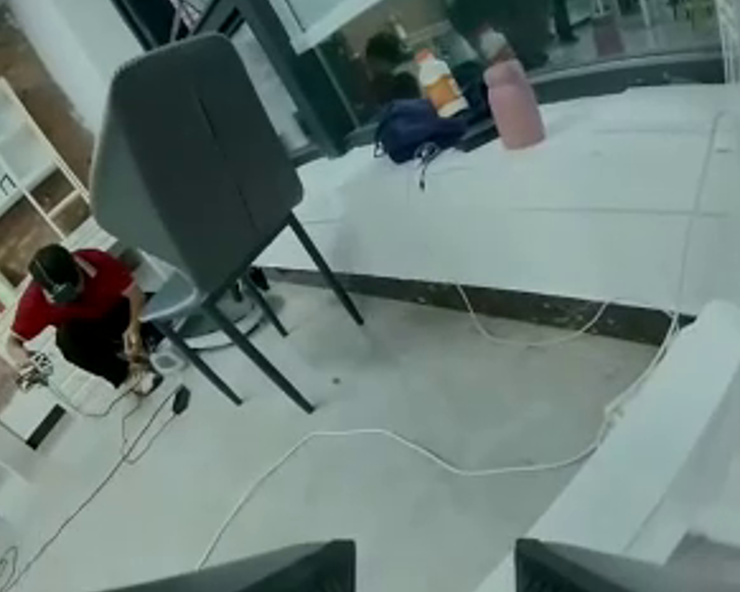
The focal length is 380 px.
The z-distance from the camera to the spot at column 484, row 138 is 27.7 inches.
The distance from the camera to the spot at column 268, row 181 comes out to 32.8 inches.
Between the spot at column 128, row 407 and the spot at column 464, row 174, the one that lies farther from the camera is the spot at column 128, row 407.
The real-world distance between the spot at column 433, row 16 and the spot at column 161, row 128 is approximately 29.4 inches.
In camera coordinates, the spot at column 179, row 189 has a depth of 25.1 inches.
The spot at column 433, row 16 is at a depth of 35.9 inches.
